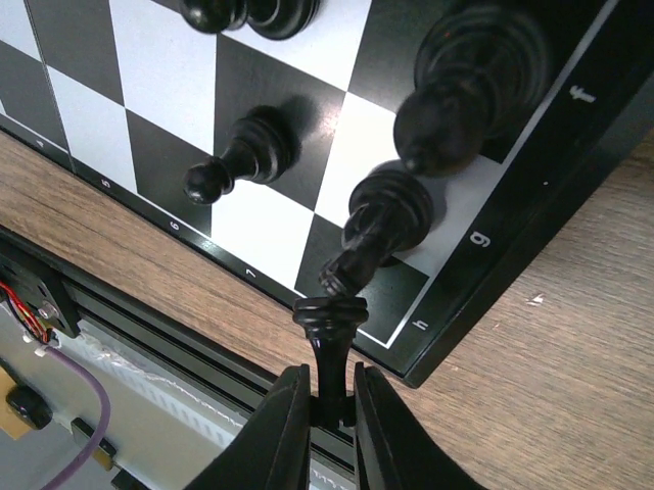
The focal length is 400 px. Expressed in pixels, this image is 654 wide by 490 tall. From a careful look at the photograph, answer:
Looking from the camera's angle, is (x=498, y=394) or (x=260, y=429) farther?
(x=498, y=394)

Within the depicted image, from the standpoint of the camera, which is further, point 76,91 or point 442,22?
point 76,91

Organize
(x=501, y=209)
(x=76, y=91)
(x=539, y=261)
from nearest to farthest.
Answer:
1. (x=501, y=209)
2. (x=539, y=261)
3. (x=76, y=91)

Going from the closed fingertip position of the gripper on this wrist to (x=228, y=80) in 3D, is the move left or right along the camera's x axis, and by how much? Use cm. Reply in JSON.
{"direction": "left", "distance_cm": 2.3}

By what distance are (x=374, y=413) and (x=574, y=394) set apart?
0.255 ft

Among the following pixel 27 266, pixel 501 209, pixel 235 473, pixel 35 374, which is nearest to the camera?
pixel 235 473

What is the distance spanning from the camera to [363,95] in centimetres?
7.5

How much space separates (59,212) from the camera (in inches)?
8.38

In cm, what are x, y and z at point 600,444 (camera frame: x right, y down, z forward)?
(8.3, 6.0, 11.9)

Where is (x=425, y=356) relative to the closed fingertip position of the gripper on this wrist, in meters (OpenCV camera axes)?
(0.026, -0.004, 0.013)

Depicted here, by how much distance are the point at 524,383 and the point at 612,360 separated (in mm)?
26

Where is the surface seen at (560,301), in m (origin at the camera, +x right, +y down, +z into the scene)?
(0.058, 0.014, 0.098)

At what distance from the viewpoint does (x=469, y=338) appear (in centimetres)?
12.0

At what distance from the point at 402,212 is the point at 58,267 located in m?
0.27

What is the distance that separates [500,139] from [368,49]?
0.03 meters

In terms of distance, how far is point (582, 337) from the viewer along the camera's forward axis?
0.331ft

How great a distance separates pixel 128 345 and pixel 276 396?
0.808 feet

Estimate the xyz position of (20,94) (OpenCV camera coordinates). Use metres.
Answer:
(-0.103, -0.051, 0.134)

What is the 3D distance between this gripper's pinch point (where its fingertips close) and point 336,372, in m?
0.009

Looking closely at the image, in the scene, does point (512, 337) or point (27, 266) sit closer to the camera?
point (512, 337)

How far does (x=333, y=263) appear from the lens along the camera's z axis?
64 mm

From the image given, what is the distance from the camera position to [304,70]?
0.256 feet

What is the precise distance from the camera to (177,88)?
0.320ft

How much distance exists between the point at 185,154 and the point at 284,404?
0.242 ft

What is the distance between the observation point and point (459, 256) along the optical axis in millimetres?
85

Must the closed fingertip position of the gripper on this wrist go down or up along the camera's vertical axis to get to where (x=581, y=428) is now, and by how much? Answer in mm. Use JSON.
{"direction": "down", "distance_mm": 21}

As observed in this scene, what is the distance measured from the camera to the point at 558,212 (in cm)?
7.0
